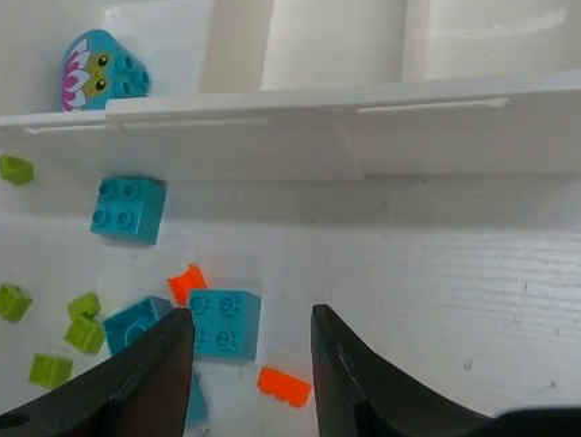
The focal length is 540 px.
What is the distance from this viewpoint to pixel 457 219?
0.247 metres

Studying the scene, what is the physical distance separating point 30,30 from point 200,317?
193mm

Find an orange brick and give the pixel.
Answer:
[284,387]

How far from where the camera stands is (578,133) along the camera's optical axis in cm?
19.1

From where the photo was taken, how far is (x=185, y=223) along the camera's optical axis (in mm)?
292

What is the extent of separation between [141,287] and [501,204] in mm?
188

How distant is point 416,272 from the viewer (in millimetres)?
245

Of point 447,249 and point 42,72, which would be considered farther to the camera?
point 42,72

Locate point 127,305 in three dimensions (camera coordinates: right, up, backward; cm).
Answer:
(-9.0, -4.8, -28.9)

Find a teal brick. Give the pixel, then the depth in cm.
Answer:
(227, 322), 24.7 cm

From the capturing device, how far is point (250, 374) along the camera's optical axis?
0.256m

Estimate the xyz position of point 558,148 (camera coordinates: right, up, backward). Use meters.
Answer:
(0.101, 0.026, -0.206)

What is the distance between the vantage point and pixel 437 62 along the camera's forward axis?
0.269 metres

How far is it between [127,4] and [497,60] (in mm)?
233

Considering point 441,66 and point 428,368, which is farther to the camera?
point 441,66

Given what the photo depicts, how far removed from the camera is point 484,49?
26.3cm

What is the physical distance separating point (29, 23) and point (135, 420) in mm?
289

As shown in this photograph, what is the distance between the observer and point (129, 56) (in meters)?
0.309

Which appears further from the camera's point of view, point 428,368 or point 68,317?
point 68,317
